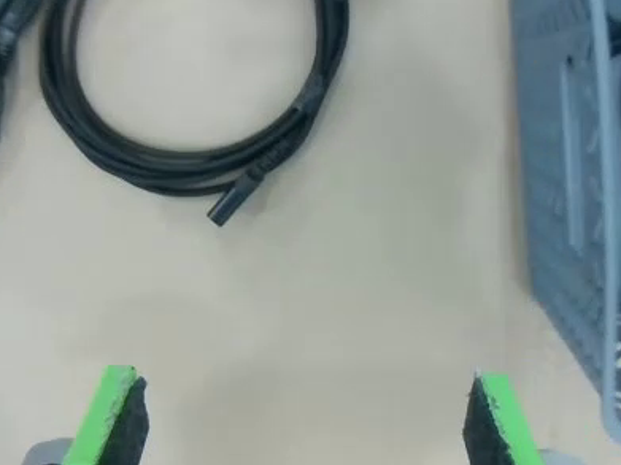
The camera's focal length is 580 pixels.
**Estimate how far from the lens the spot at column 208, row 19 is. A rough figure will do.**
287 millimeters

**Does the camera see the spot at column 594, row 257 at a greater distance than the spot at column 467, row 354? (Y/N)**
N

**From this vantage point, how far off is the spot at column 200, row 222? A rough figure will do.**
312 millimeters

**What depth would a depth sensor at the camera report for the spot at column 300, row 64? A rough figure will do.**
290 millimeters

